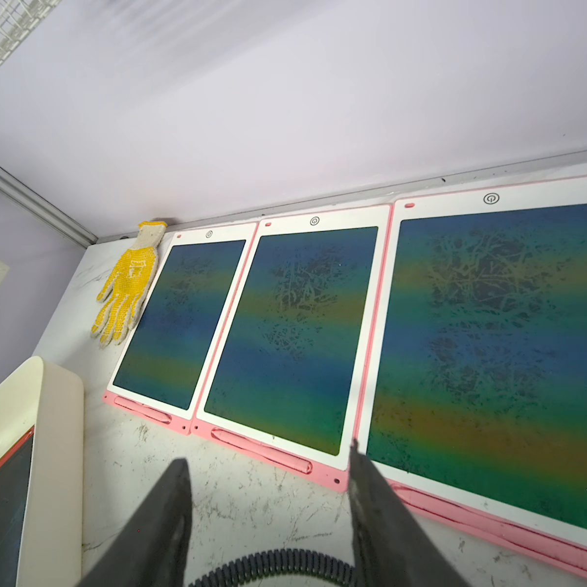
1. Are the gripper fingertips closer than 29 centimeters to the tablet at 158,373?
No.
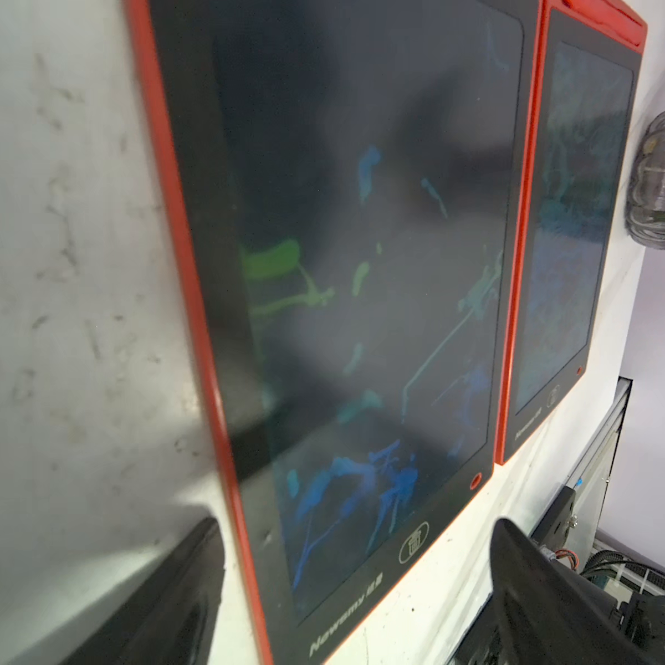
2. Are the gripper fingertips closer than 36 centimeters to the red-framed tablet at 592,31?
Yes.
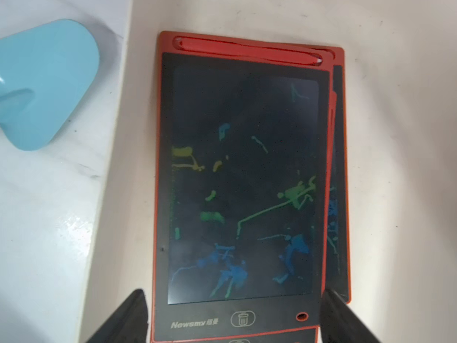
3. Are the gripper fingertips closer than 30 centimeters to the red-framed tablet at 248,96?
Yes.
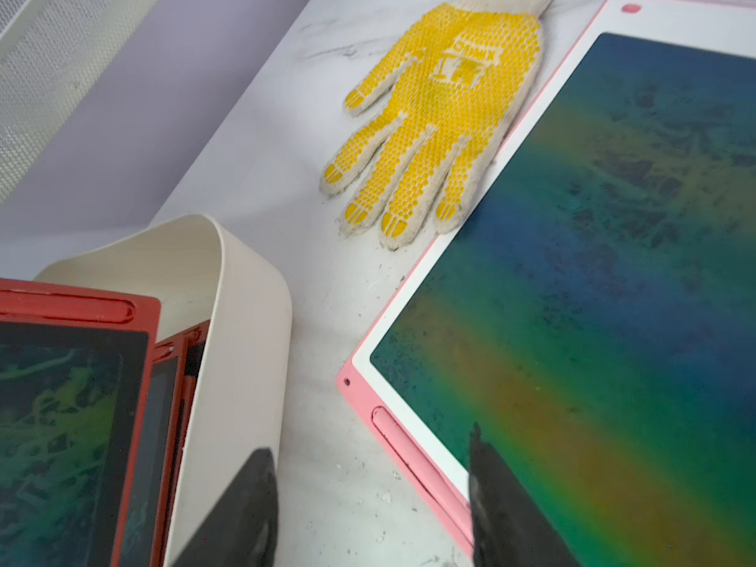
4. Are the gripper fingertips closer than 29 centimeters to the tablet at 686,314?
Yes.
